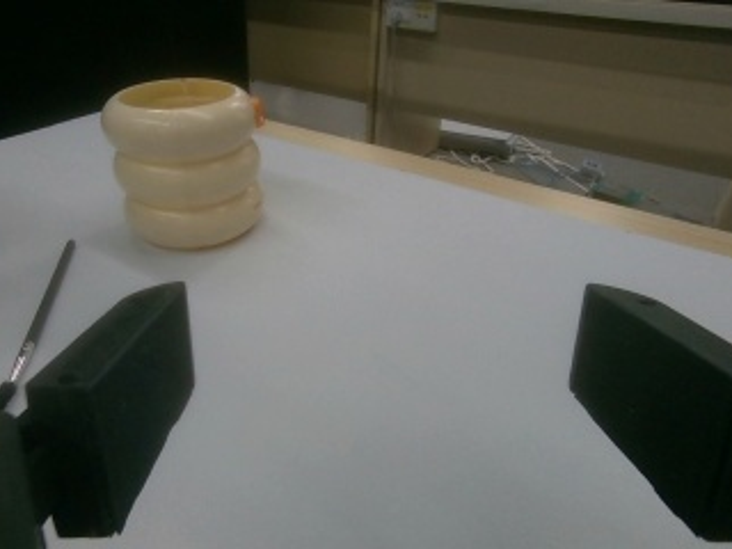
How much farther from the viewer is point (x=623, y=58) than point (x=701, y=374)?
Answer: Around 130.6 centimetres
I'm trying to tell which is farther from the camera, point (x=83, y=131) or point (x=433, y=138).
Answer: Point (x=433, y=138)
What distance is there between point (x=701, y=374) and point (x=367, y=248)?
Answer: Around 29.8 centimetres
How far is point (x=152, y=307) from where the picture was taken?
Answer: Around 8.3 centimetres
